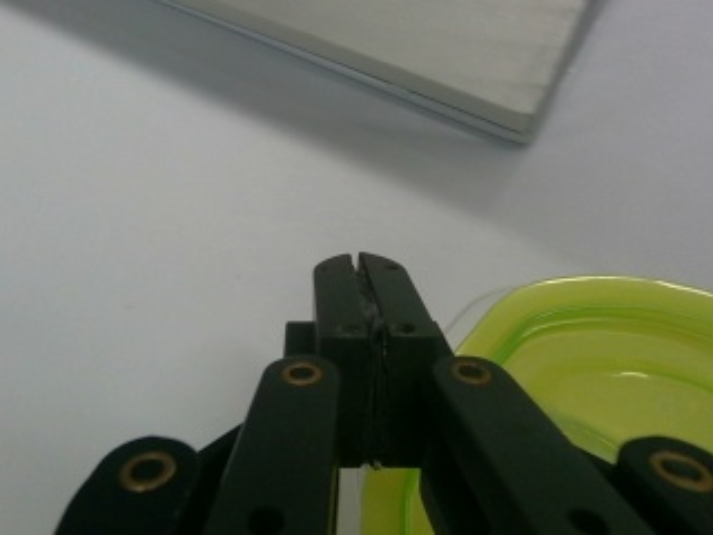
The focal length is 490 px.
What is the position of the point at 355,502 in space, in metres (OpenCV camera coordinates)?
(-0.001, 0.061, 0.126)

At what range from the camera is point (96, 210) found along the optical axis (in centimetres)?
19.0

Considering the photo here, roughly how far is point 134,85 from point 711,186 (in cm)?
24.7

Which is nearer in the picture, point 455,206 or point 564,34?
point 455,206

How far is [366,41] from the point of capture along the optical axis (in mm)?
210

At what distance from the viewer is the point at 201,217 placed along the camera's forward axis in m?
0.188

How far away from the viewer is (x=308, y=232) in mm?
184

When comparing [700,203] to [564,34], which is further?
[564,34]

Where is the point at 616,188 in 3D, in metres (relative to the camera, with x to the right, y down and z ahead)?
(0.098, -0.030, 0.192)

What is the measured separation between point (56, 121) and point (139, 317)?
0.374 feet

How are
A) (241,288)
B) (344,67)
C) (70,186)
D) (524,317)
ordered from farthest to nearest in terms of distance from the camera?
(344,67) → (70,186) → (241,288) → (524,317)

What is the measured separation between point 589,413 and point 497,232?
0.070 meters

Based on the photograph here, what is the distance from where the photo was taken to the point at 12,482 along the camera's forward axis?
0.475 ft

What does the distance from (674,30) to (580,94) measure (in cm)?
6.2

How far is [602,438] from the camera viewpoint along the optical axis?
0.134 m

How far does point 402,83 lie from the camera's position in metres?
0.207

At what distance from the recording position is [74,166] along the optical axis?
20.1 cm
